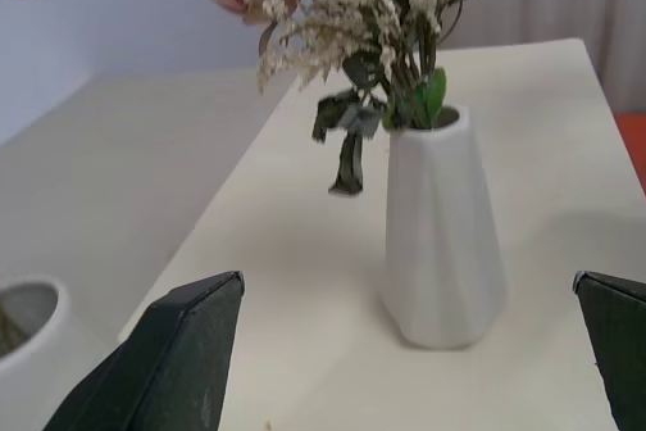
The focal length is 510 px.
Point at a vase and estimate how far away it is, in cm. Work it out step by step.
Location: (445, 285)
Opposite edges: (444, 110), (444, 348)
Size in the image = 348 - 110 = 238 px
True size ≈ 13.8 cm
Depth = focal length × true size / size in the image = 510 × 13.8 / 238 = 29.6 cm
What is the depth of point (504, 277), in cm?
31.2
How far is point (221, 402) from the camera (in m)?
0.09
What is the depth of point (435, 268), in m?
0.28
